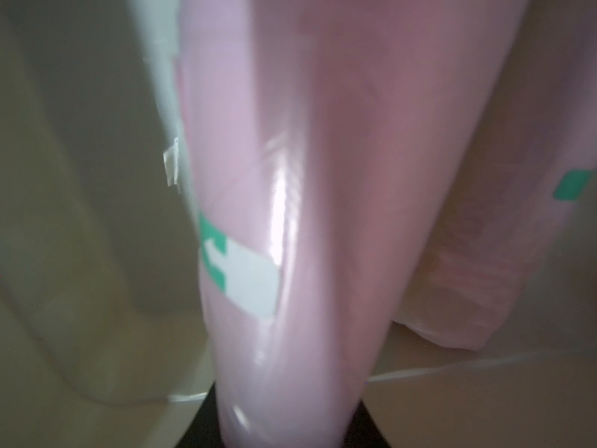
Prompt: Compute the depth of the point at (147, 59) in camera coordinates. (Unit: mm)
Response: 97 mm

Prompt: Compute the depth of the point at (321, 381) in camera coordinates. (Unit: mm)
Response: 53 mm

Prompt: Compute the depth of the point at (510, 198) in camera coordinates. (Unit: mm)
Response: 99 mm

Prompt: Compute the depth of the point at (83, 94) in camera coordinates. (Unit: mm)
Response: 98 mm

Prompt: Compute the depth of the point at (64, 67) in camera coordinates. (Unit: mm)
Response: 93 mm

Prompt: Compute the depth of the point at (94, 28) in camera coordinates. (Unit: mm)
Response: 91 mm

